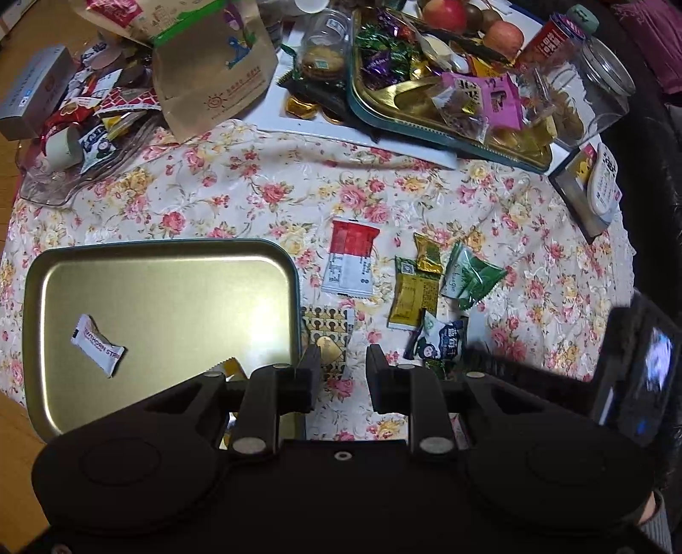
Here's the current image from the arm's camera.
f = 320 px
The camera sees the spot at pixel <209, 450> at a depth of 5.4 cm.
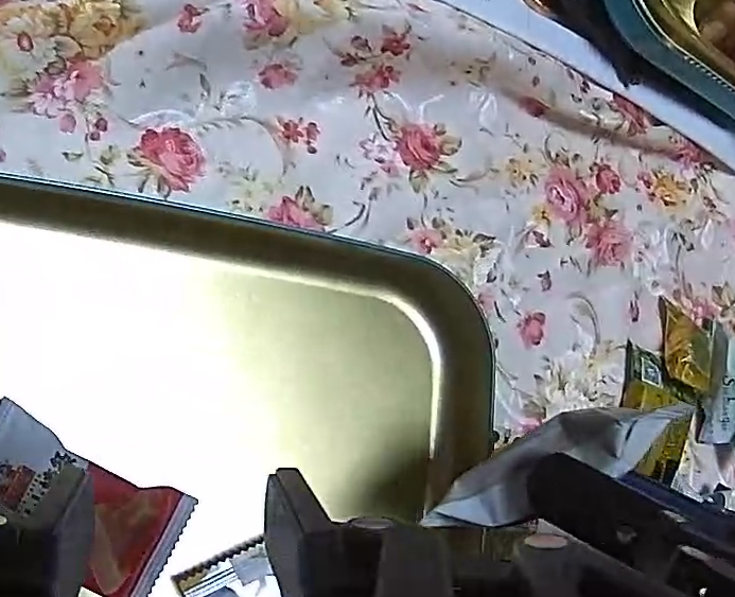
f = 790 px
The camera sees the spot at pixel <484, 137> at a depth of 35.5 cm.
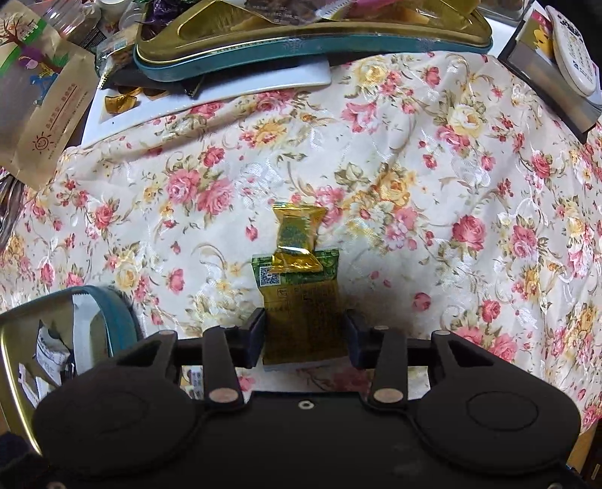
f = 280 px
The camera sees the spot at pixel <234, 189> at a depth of 18.0 cm.
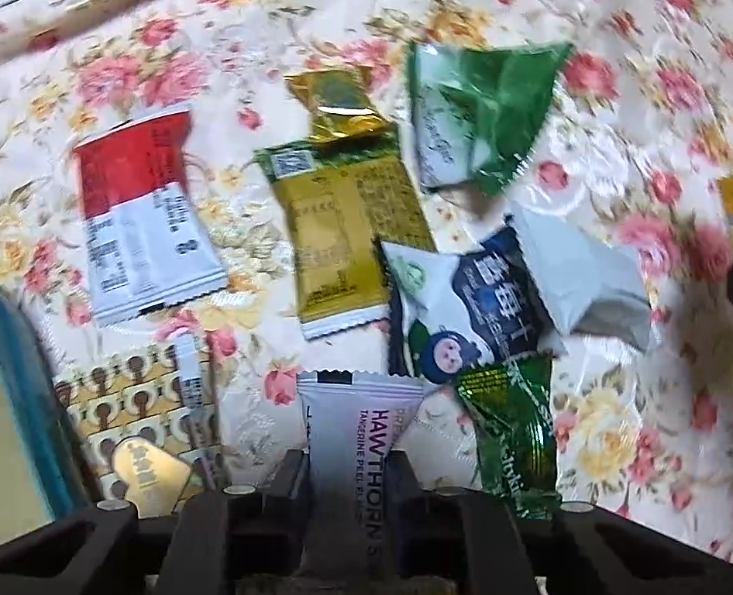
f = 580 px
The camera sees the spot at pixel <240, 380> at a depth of 18.5 cm.
